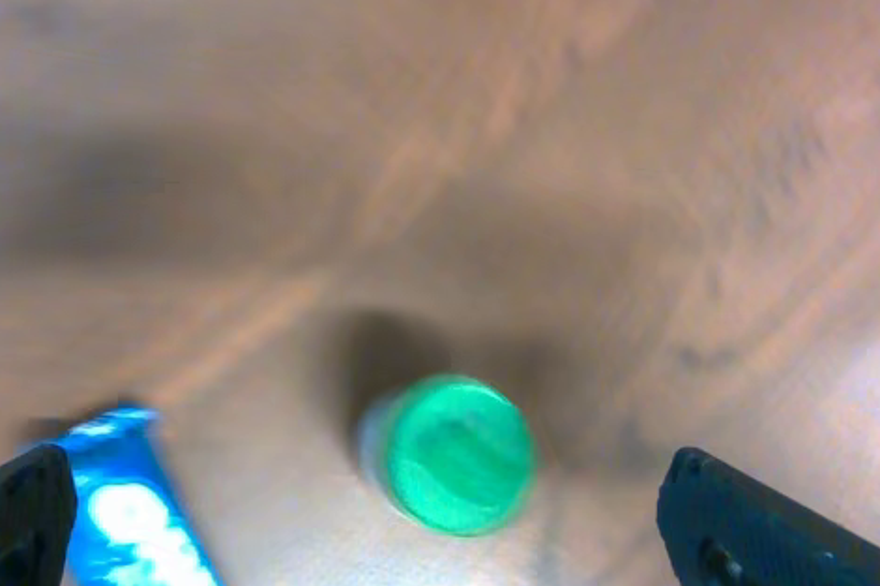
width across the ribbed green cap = 68 mm
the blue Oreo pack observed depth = 296 mm
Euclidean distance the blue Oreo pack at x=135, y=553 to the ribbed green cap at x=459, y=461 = 165 mm
